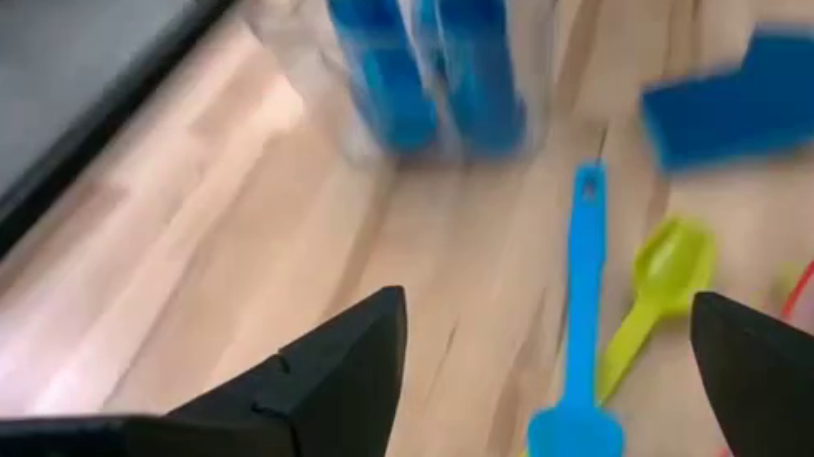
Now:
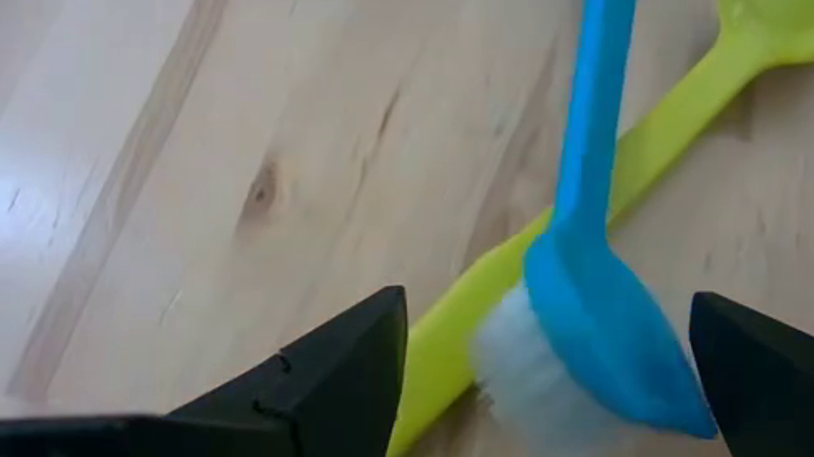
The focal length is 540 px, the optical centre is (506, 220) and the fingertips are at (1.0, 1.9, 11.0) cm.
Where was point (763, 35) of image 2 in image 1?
[655, 303]
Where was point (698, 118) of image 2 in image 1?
[634, 347]
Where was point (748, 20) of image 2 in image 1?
[647, 296]
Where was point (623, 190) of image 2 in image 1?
[604, 386]
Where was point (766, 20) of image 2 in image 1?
[656, 295]
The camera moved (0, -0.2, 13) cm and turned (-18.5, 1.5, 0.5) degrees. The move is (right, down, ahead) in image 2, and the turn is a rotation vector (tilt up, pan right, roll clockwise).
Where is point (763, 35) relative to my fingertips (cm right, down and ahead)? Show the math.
In image 1: (655, 303)
Lens distortion: small
Corrected for the turn = (655, 303) rotated by (18.5, -1.5, -0.5) degrees = (640, 126)
Shift in x = 640 - 763 = -123 px
Pixels from centre = 640 - 506 = 134 px
Depth = (focal length * move right - pixels from centre * move ahead) / shift = (540 * 0 - 134 * 13) / (-123) = (0 - 1742) / (-123) = -1742 / (-123) = 14.2 cm
Right of the camera = (x - centre x) * depth / focal length = (763 - 506) * 14.2 / 540 = 6.8 cm
Down from the camera = (y - centre y) * depth / focal length = (35 - 220) * 14.2 / 540 = -4.9 cm
From the fingertips = (right, down, depth) - fingertips = (6.8, -4.9, 14.2) - (1.0, 1.9, 11.0) = (5.8, -6.8, 3.2) cm
Between the fingers? no
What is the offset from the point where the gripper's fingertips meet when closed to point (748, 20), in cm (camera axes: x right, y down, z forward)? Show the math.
In image 1: (647, 296)
Lens distortion: small
Corrected for the turn = (647, 296) rotated by (18.5, -1.5, -0.5) degrees = (633, 119)
Shift in x = 633 - 748 = -115 px
Pixels from centre = 633 - 506 = 127 px
Depth = (focal length * move right - pixels from centre * move ahead) / shift = (540 * 0 - 127 * 13) / (-115) = (0 - 1651) / (-115) = -1651 / (-115) = 14.4 cm
Right of the camera = (x - centre x) * depth / focal length = (748 - 506) * 14.4 / 540 = 6.5 cm
Down from the camera = (y - centre y) * depth / focal length = (20 - 220) * 14.4 / 540 = -5.3 cm
From the fingertips = (right, down, depth) - fingertips = (6.5, -5.3, 14.4) - (1.0, 1.9, 11.0) = (5.5, -7.2, 3.4) cm
Between the fingers? no
